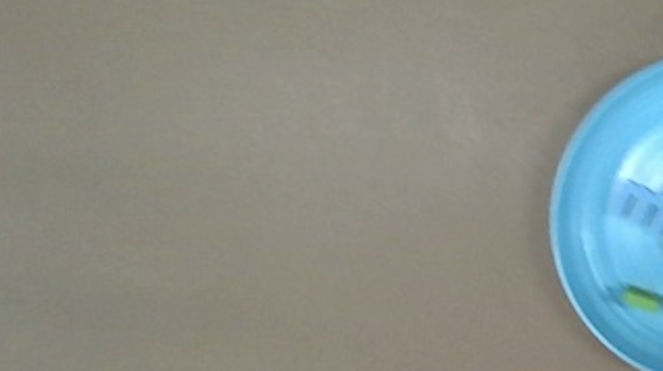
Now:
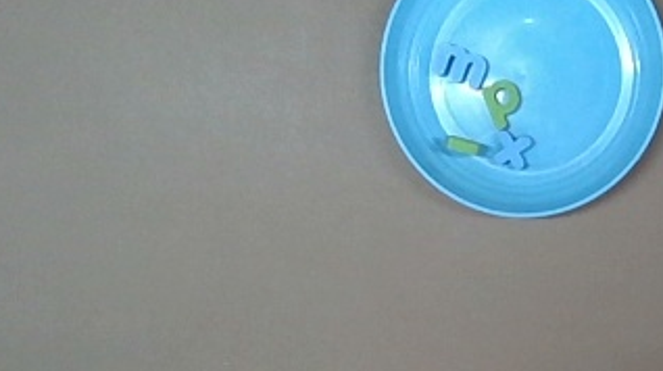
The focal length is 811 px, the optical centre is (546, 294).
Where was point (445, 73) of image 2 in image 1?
[624, 214]
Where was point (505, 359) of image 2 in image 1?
out of view
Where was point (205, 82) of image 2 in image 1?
[355, 201]
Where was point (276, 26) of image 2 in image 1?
[437, 145]
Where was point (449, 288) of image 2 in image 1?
out of view
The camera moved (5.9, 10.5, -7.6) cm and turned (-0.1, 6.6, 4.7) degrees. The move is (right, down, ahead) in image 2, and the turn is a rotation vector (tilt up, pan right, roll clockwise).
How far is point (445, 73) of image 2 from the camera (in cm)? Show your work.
Match in image 1: (624, 214)
Lens distortion: small
With the camera's turn undone = (624, 214) rotated by (0.1, -6.6, -4.7) degrees = (524, 211)
Disparity in y = 211 - 73 = 138 px
Pixels from centre = 211 - 294 = -83 px
Depth = (focal length * move down - pixels from centre * move ahead) / disparity = (811 * 10.5 - (-83) * (-7.6)) / 138 = (8515.5 - 630.8) / 138 = 7884.7 / 138 = 57.1 cm
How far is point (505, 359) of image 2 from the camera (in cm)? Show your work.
Match in image 1: out of view, so can't triangulate
Estimated depth ~ 61.4 cm
